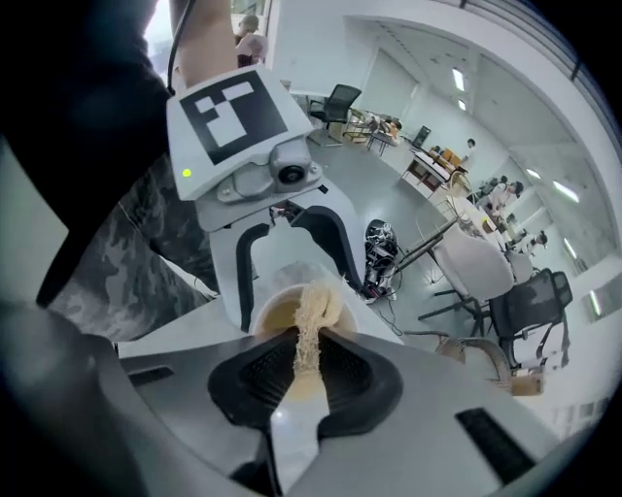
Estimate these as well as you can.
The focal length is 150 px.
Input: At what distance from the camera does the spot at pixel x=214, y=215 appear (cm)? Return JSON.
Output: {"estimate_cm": 9.1}
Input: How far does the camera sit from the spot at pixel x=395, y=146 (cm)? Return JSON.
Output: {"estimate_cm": 306.4}
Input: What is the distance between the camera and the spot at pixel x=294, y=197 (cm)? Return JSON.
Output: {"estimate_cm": 11.2}
